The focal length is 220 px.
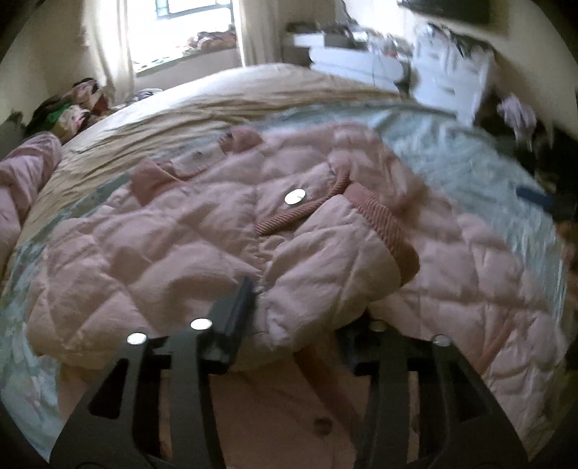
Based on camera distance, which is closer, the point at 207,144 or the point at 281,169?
the point at 281,169

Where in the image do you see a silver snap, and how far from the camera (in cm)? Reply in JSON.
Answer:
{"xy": [294, 197], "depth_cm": 20.1}

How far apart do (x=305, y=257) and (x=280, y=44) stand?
2958mm

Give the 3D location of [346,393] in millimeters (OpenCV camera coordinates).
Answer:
(40, 114, 120)

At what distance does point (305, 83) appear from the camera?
0.721 m

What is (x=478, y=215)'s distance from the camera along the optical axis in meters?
0.239

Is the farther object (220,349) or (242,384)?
(242,384)

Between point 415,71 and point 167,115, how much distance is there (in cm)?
147.0

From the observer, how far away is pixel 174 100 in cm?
79.0

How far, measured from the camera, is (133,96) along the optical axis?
1.573 metres

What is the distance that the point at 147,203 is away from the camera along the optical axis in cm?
26.7

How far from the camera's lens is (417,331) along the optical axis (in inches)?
5.39

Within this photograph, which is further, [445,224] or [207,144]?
[207,144]

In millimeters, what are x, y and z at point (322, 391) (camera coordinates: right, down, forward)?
(23, 113, 124)

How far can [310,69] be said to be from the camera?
3.184ft

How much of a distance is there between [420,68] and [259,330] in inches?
64.81

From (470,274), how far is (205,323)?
220 millimetres

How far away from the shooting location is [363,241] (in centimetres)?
8.7

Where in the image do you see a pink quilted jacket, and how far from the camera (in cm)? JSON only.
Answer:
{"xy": [202, 231], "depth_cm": 19.2}
